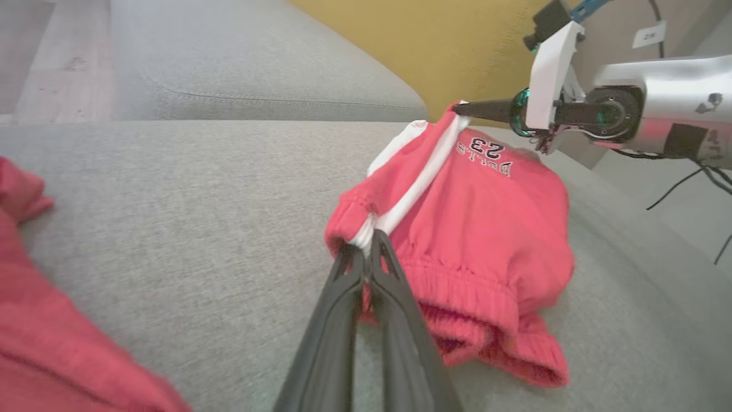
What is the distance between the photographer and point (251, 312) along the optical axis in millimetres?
125

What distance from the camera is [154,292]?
119 mm

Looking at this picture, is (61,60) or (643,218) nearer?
(643,218)

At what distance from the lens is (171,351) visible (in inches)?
4.14

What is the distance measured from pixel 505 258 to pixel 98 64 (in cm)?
143.4

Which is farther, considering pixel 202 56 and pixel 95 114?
pixel 95 114

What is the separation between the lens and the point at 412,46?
68.4 cm

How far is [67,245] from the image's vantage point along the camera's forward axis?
123 mm

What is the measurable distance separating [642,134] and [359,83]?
1.469 ft

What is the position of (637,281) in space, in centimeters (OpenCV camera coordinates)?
(26.3, 6.2, 26.1)

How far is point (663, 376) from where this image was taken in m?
0.185

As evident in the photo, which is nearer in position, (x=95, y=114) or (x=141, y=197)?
(x=141, y=197)

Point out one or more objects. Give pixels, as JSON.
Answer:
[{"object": "red garment", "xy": [35, 321]}]

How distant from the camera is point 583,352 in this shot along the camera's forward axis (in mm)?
170

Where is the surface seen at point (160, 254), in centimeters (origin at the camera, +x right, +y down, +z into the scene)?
(-10.0, 1.8, 13.4)

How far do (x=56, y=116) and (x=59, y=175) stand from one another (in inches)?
35.41

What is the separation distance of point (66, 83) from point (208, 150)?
1100mm

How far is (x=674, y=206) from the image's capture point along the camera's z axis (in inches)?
30.97
